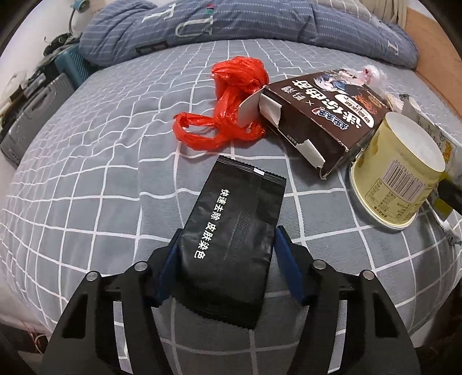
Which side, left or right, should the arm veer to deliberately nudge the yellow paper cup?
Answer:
Right
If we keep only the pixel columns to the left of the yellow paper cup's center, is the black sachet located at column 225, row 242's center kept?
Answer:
Yes
